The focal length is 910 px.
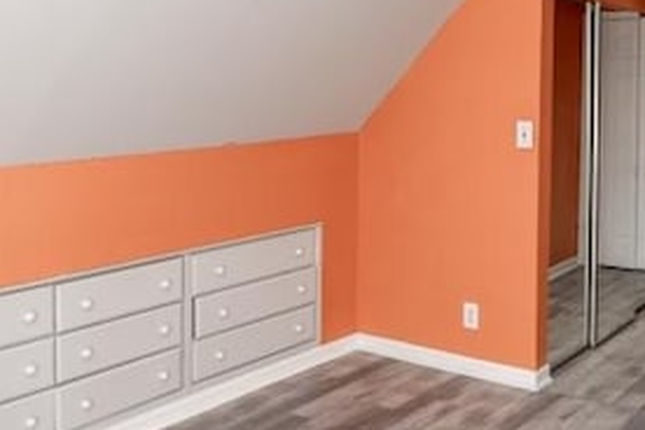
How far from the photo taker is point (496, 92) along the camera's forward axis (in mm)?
4020

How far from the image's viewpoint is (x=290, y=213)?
427 centimetres

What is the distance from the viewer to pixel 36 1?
2643 millimetres

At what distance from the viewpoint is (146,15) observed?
9.76 feet

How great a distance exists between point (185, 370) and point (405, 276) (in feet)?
3.89

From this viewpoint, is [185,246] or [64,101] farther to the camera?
[185,246]

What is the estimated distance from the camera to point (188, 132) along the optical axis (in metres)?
3.70

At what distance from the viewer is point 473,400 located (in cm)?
396

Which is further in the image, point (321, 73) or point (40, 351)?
point (321, 73)

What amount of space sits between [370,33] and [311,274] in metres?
1.22

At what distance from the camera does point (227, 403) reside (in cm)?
404

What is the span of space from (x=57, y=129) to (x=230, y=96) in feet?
2.41

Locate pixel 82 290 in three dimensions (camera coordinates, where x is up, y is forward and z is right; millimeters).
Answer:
(-266, 3456, -851)

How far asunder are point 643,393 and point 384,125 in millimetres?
1762

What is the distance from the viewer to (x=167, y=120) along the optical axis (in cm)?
354

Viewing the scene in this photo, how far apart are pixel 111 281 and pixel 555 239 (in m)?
3.42

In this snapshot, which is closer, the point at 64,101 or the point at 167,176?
the point at 64,101

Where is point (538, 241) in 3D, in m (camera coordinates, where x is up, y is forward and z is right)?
(-0.12, 3.99, 0.97)

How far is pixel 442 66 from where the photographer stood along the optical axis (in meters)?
4.20

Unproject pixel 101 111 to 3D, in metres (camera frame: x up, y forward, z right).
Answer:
(0.37, 3.25, -0.75)

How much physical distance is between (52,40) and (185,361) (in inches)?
61.3
